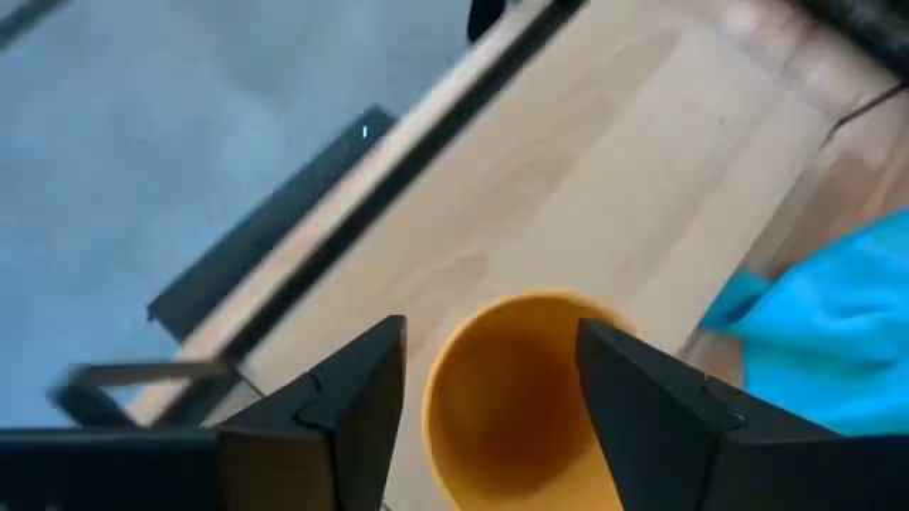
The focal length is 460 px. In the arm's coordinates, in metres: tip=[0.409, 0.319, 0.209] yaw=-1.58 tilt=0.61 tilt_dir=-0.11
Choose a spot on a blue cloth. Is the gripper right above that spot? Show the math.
Blue cloth: pixel (818, 321)
Going straight down, the gripper lands at: (457, 364)
Offset right in the image ≈ 0.259 m
Offset up in the image ≈ 0.028 m
Image right, in the arm's axes = (cos(yaw), sin(yaw)) = (cos(-1.58), sin(-1.58)) = (-0.009, -1.000)
Image up, in the arm's axes = (-sin(yaw), cos(yaw)) = (1.000, -0.009)
Move = offset right × image right + offset up × image up = 0.259 × (-0.009, -1.000) + 0.028 × (1.000, -0.009) = (0.026, -0.259) m
New position = tip + move = (0.409, 0.319) + (0.026, -0.259) = (0.435, 0.060) m
Distance to move = √(0.026² + (-0.259)²) = 0.260 m
Lined up (within 0.02 m)? 0.260 ≥ 0.02, so no
